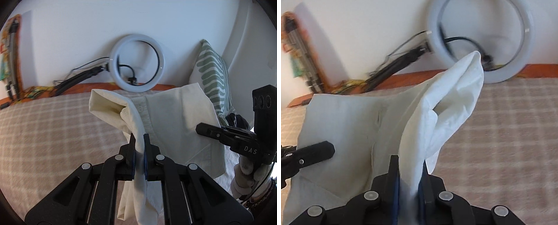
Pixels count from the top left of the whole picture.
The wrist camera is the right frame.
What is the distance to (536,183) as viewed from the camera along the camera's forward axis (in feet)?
0.73

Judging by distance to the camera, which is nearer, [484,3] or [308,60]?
[484,3]

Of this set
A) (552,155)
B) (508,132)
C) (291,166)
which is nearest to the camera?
(291,166)

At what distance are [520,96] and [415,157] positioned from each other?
13.70 inches

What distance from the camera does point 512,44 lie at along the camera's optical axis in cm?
39.2

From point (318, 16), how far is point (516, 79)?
1.902 ft

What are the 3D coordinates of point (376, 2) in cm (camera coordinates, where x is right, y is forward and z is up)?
(-10.3, 39.5, 28.1)

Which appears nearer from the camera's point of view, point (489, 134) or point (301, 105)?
point (489, 134)

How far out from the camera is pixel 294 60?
490mm

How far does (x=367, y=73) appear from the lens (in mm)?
563

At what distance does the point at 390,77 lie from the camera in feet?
1.76

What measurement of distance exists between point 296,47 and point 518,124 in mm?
636

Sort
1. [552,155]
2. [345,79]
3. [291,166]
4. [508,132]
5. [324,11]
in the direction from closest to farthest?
[291,166] → [552,155] → [508,132] → [324,11] → [345,79]

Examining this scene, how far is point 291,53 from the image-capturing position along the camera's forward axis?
46.3cm

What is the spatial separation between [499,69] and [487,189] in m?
0.27

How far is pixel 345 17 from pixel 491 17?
1.271ft

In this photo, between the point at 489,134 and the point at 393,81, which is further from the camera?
the point at 393,81

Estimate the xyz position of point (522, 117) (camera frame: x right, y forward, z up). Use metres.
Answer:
(0.204, 0.319, -0.010)

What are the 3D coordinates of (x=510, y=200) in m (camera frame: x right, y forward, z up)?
(0.135, 0.220, -0.126)

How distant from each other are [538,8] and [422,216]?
0.48 metres

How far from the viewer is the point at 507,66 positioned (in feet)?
1.23

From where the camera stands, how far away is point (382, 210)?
0.07m

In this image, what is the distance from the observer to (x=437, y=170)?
0.29 m
